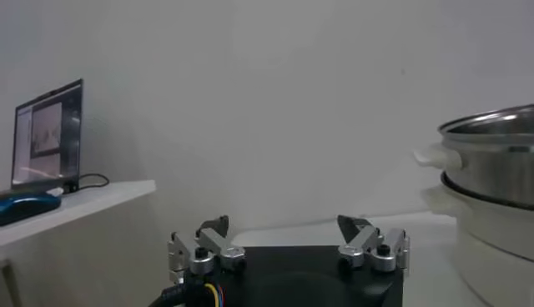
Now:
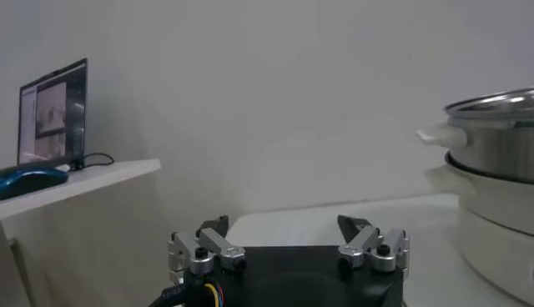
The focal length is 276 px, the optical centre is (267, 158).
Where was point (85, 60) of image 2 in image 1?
[81, 81]
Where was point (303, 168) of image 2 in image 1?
[300, 185]
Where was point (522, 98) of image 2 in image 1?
[515, 116]
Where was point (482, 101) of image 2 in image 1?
[476, 119]
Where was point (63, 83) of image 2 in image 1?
[59, 104]
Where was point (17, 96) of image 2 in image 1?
[13, 116]
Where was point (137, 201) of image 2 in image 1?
[133, 220]
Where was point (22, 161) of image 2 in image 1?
[16, 181]
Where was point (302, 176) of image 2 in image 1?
[299, 193]
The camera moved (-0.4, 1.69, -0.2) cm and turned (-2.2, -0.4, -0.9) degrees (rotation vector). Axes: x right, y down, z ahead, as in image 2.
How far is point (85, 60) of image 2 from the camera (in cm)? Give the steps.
Match in image 1: (81, 81)
Lens distortion: small
Without the rotation = (81, 81) rotated by (2.2, 0.4, 0.9) degrees = (83, 67)
Parallax in y = 67 - 60 = 7 px, too small to triangulate
Depth ≈ 65.2 cm
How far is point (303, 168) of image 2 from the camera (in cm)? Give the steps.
Match in image 1: (300, 185)
Lens distortion: small
Without the rotation = (300, 185) rotated by (2.2, 0.4, 0.9) degrees = (302, 175)
Parallax in y = 175 - 168 = 7 px, too small to triangulate
Depth ≈ 69.8 cm
